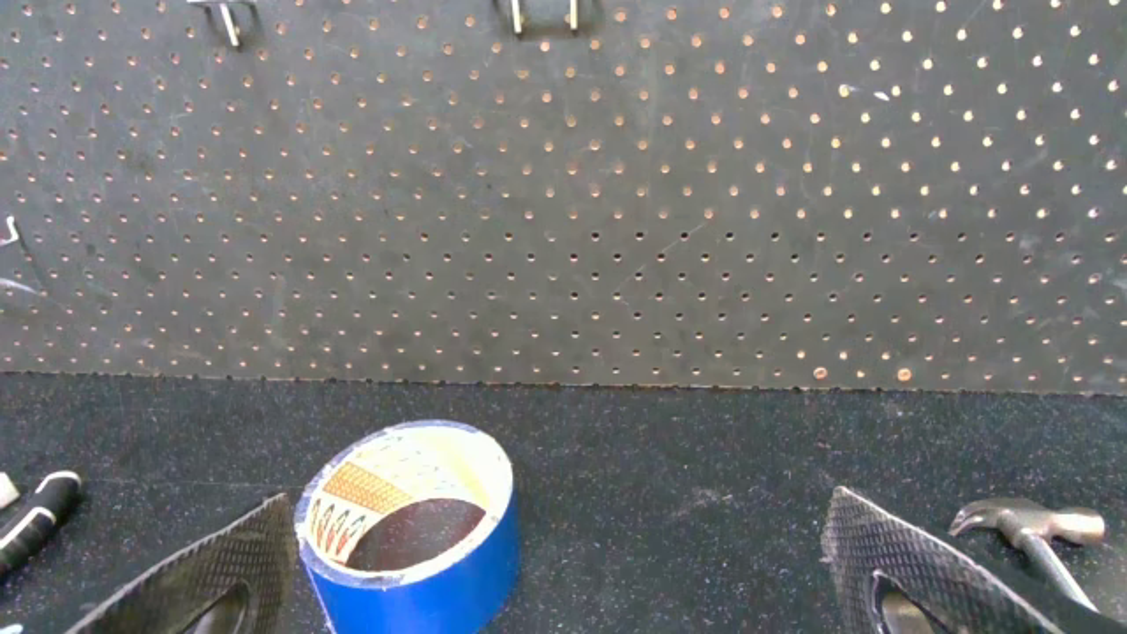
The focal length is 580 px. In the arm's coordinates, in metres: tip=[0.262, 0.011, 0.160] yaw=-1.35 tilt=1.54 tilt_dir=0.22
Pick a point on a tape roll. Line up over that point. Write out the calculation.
Tape roll: at (409, 522)
Where the gripper would land: below the picture
Error right in the picture ~ -0.084 m
Error up in the picture ~ 0.131 m
Picture right, in the arm's axes = (cos(yaw), sin(yaw)) = (cos(-1.35), sin(-1.35)) = (0.219, -0.976)
Picture up, in the arm's axes = (-sin(yaw), cos(yaw)) = (0.976, 0.219)
Move = error right * picture right + error up * picture up = -0.084 * (0.219, -0.976) + 0.131 * (0.976, 0.219) = (0.109, 0.111) m
Target = tip + move = (0.262, 0.011) + (0.109, 0.111) = (0.371, 0.122) m
Length of the move = sqrt(0.109**2 + 0.111**2) = 0.156 m
Lined up before moving (within 0.02 m)? 0.156 >= 0.02, so no
